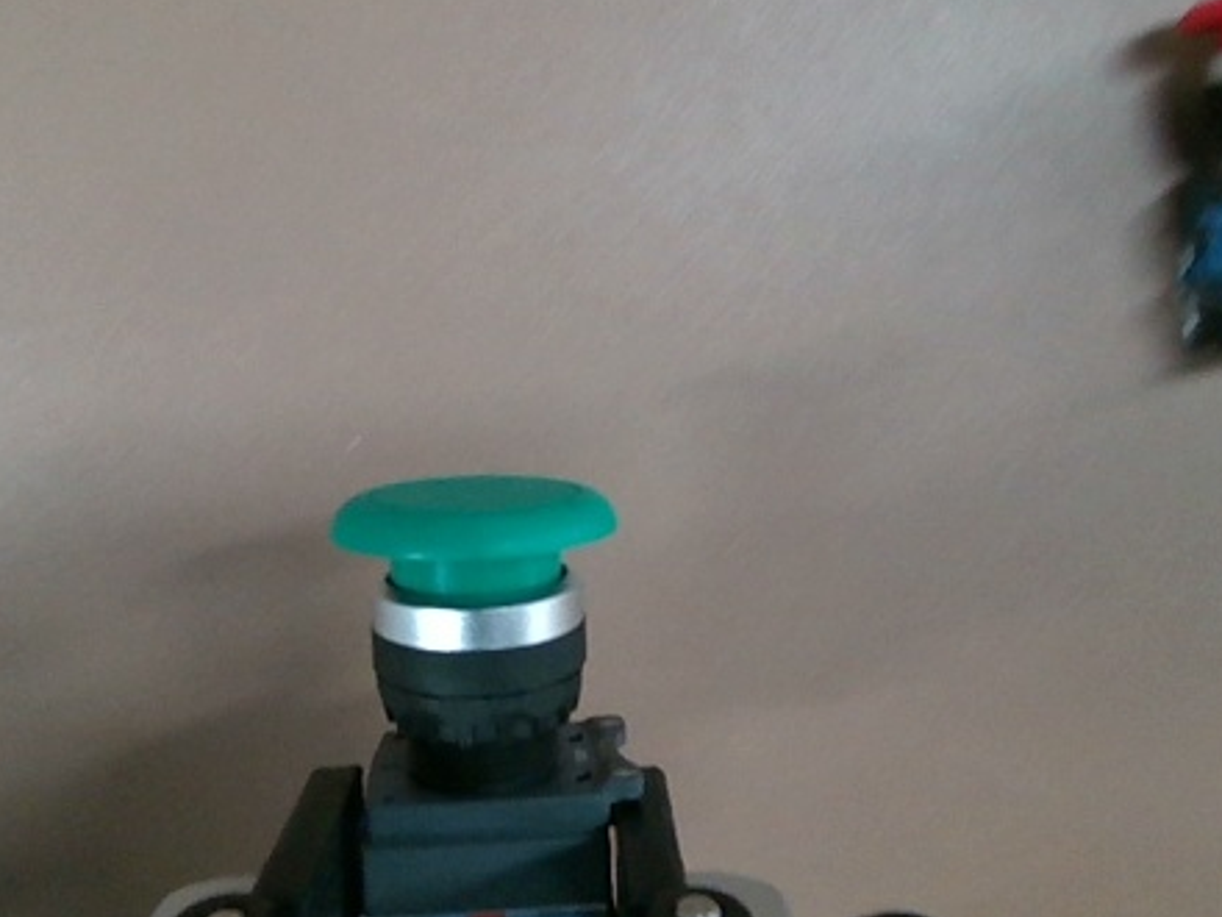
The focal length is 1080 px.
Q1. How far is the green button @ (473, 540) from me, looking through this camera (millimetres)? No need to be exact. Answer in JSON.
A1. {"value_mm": 137}

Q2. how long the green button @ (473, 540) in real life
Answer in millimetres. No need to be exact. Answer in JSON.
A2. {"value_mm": 35}

